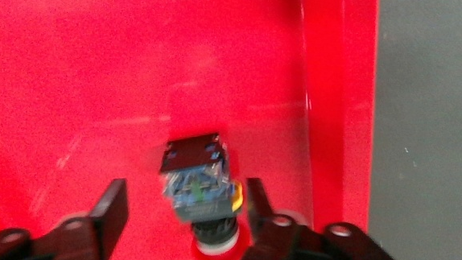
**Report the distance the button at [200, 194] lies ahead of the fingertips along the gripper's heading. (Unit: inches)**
0.3

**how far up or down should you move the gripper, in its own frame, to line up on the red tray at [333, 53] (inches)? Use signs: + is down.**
-3.1

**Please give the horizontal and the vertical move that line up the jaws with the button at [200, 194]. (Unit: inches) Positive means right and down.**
[+0.3, -0.1]

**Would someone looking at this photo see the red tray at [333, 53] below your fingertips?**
no

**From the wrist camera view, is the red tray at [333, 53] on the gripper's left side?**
no

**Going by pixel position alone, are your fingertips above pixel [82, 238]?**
yes

